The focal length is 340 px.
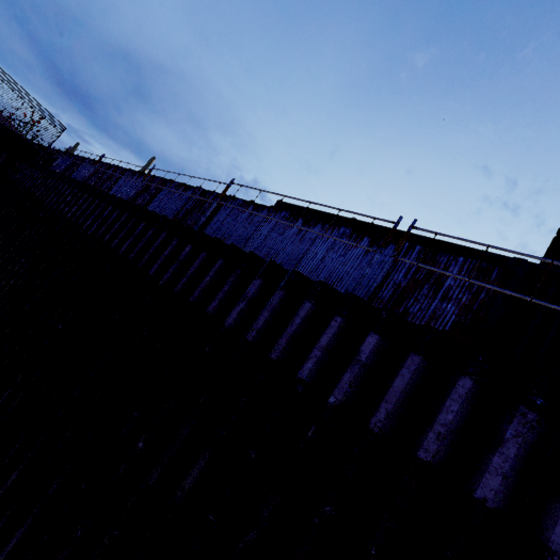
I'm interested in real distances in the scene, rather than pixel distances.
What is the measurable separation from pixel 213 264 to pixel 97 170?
15.8 metres

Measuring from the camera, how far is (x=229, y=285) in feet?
17.8

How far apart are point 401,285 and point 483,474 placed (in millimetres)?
4284

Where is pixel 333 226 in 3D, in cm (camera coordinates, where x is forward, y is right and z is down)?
(846, 128, -131)

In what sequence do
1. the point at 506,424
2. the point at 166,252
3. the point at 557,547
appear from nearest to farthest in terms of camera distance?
the point at 557,547 < the point at 506,424 < the point at 166,252

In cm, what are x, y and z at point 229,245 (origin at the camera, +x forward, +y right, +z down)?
(593, -89, -60)

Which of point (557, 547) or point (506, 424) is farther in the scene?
point (506, 424)

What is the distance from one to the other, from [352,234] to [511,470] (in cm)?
584

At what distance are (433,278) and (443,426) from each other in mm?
3947

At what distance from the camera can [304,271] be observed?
813 cm

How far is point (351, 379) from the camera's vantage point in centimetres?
380

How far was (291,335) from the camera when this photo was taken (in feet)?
14.6

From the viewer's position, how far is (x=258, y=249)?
9269mm

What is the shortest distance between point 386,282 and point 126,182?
13.4m

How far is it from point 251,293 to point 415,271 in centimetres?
357

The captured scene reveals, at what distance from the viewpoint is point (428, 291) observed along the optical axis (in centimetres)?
654

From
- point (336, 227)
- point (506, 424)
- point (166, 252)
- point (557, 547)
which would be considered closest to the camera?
point (557, 547)

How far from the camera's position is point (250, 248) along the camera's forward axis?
370 inches

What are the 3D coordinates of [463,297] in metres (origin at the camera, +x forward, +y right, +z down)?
(6.21, 3.25, 0.30)

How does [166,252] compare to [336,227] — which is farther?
[336,227]

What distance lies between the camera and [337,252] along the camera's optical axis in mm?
7990

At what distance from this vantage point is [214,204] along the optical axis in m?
7.12
